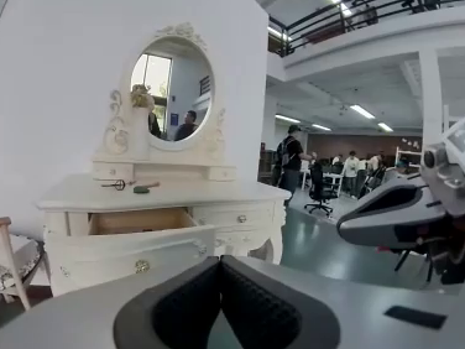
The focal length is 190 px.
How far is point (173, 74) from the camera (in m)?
0.952
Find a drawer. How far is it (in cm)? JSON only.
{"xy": [244, 214], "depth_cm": 74.3}
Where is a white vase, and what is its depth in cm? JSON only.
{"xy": [140, 129], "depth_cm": 79.6}
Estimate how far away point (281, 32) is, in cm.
326.7
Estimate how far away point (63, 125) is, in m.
0.724
